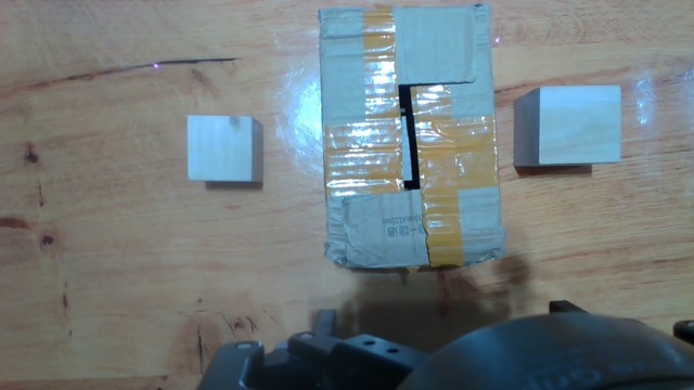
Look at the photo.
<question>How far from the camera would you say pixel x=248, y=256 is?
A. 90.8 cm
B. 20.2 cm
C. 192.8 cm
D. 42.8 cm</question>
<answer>D. 42.8 cm</answer>
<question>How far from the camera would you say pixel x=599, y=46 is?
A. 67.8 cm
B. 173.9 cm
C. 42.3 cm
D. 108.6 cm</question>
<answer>C. 42.3 cm</answer>
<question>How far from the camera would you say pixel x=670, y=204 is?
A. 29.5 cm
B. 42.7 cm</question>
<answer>B. 42.7 cm</answer>
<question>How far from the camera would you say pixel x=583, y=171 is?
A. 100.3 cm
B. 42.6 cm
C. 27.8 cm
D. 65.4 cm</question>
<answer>B. 42.6 cm</answer>
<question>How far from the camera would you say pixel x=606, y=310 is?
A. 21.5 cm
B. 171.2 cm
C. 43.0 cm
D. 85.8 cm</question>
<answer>C. 43.0 cm</answer>
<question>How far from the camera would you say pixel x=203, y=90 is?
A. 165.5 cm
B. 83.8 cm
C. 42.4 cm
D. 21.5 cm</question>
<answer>C. 42.4 cm</answer>
